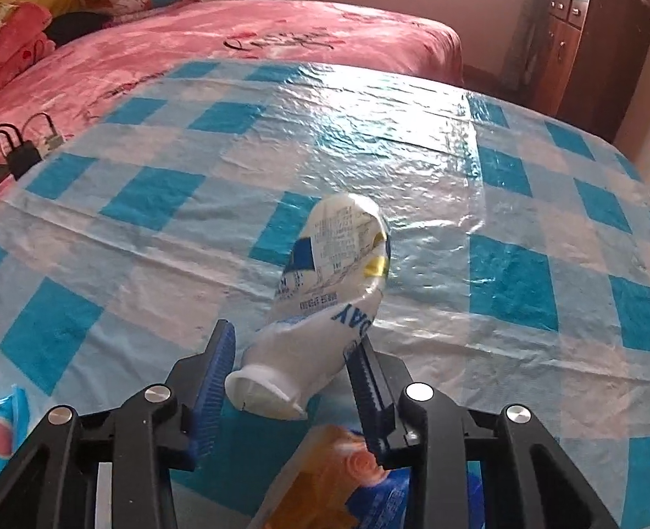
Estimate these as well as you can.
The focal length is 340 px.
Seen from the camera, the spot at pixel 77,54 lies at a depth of 86.8 cm.
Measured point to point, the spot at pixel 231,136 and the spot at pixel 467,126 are 21.1 cm apart.
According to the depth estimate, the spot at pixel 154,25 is 104.5 cm from the camera.
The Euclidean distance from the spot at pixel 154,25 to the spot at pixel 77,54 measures 36.4 cm.
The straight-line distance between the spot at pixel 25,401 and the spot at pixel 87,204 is 14.3 cm.
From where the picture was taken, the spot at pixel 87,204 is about 19.2 cm away.
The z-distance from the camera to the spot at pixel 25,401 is 10.4 cm.
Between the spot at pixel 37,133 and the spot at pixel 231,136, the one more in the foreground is the spot at pixel 231,136.
